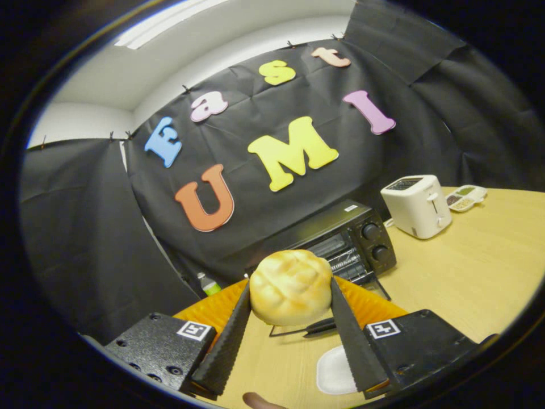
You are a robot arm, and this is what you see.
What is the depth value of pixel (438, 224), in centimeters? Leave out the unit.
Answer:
32.8
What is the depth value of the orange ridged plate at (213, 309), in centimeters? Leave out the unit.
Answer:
9.0
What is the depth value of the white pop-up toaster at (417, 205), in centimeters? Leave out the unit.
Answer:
34.8
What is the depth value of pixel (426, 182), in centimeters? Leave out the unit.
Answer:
34.3
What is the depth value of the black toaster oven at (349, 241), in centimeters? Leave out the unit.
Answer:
35.2
